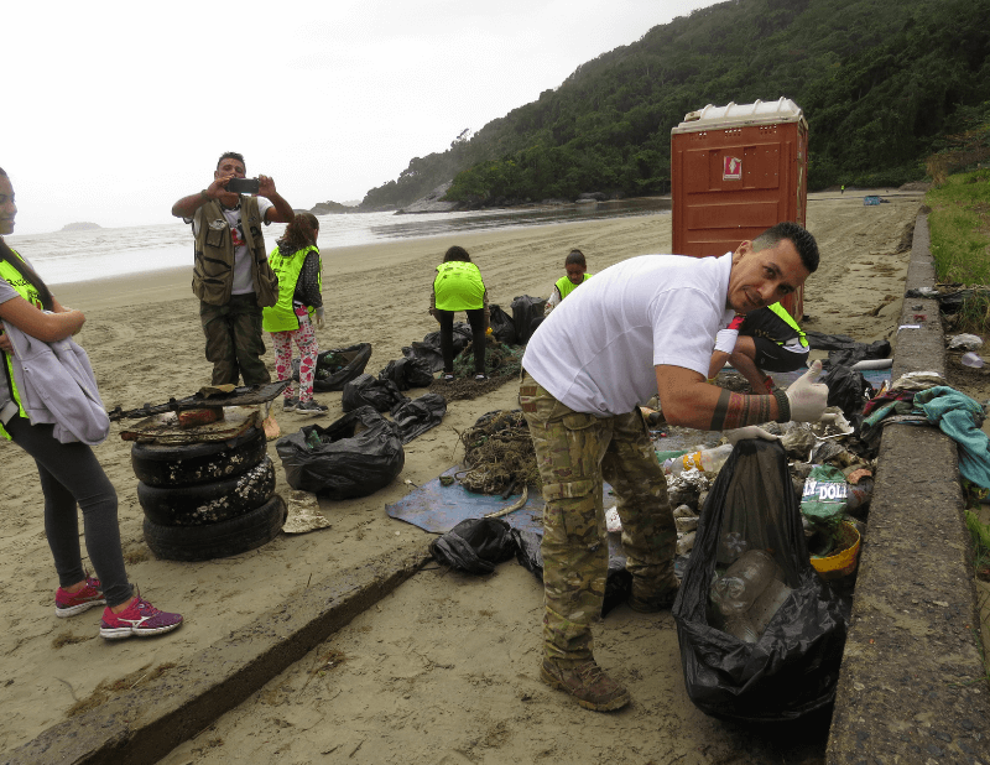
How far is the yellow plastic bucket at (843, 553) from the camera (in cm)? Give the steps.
Edges: (859, 532), (820, 575)
Physical span ≈ 23.2 cm
Span in the image = sqrt((859 - 820)^2 + (575 - 532)^2) = 58 px
Focal length ≈ 650 px
Distance from the camera = focal length * physical span / span in the image = 650 * 23.2 / 58 = 260.0 cm
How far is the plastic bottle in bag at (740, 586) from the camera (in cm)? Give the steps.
Edges: (769, 553), (718, 611)
Physical span ≈ 26.7 cm
Span in the image = sqrt((769 - 718)^2 + (611 - 553)^2) = 77 px
Distance from the camera = focal length * physical span / span in the image = 650 * 26.7 / 77 = 225.4 cm
